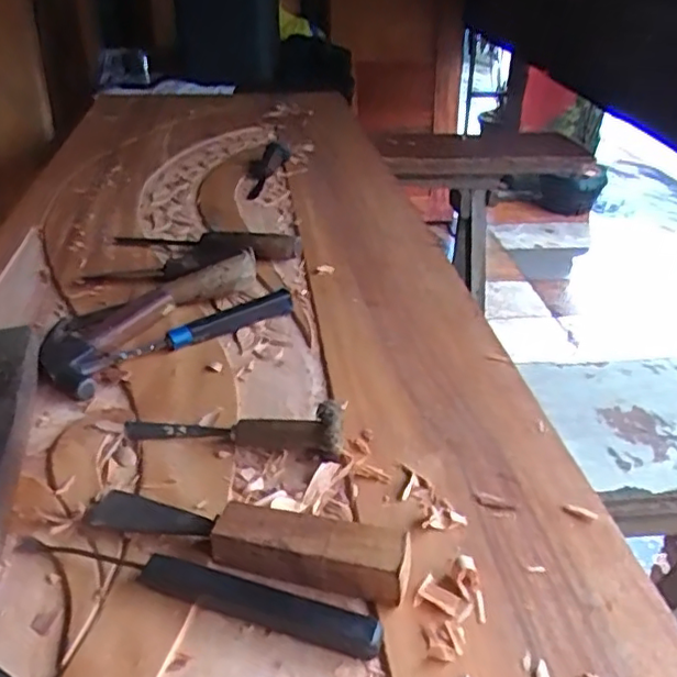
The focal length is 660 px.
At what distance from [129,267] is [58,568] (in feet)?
1.460

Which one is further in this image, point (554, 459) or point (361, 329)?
point (361, 329)

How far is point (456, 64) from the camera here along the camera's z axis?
2317 millimetres

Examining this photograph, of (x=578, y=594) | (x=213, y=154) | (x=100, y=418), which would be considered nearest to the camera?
(x=578, y=594)

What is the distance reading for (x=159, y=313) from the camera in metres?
0.673

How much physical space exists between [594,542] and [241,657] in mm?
251

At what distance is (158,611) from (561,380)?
1.469ft

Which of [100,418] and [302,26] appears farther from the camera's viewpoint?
[302,26]

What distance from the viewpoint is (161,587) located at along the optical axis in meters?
0.421

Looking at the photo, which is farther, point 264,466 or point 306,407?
point 306,407

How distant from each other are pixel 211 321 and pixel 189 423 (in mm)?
152

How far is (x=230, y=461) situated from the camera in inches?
20.75

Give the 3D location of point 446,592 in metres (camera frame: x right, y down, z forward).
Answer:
(0.069, 0.162, 0.424)

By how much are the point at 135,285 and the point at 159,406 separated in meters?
0.215

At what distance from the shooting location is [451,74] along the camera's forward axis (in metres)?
2.339

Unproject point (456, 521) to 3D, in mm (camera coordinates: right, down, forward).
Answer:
(84, 131, 474)

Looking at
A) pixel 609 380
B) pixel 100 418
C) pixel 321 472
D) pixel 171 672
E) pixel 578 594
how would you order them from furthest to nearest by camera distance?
pixel 609 380, pixel 100 418, pixel 321 472, pixel 578 594, pixel 171 672

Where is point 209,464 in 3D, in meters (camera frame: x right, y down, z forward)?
(-0.102, 0.099, 0.526)

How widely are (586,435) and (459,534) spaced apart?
0.203m

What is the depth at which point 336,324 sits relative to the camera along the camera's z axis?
0.705 meters

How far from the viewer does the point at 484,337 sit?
0.678 meters

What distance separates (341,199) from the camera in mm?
1001

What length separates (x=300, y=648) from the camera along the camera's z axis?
0.397 metres
